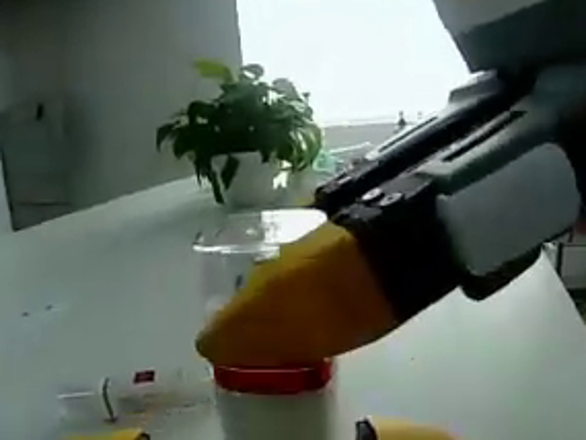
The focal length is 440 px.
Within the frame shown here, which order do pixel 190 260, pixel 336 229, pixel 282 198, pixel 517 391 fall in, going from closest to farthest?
pixel 336 229 → pixel 517 391 → pixel 190 260 → pixel 282 198

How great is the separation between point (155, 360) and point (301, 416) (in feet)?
0.935

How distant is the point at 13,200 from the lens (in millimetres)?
3263

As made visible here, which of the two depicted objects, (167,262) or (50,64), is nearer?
(167,262)

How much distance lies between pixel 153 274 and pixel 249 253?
1.713ft

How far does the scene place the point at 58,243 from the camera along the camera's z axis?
800mm

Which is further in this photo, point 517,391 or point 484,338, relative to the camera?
point 484,338

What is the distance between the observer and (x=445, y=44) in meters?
2.171

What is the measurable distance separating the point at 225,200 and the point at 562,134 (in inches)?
36.38

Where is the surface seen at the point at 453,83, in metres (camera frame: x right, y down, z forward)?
(0.902, -0.754, 2.207)

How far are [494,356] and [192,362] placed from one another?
255mm

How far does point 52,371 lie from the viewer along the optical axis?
13.10 inches

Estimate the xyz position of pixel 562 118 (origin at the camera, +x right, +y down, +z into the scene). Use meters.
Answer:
(0.060, -0.022, 0.081)

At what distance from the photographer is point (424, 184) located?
0.275 ft

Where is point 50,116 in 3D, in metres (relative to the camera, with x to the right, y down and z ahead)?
(-1.898, -0.833, 2.956)

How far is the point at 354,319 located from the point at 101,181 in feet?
10.840

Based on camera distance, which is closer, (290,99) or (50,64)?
(290,99)

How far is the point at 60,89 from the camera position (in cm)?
298.0

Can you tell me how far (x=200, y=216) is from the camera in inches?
37.26

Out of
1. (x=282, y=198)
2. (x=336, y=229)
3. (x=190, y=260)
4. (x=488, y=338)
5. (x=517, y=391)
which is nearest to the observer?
(x=336, y=229)

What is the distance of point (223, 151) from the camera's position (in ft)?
3.124

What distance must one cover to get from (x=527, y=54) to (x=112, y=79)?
317.9 cm

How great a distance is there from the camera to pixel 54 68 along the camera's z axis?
9.700 feet
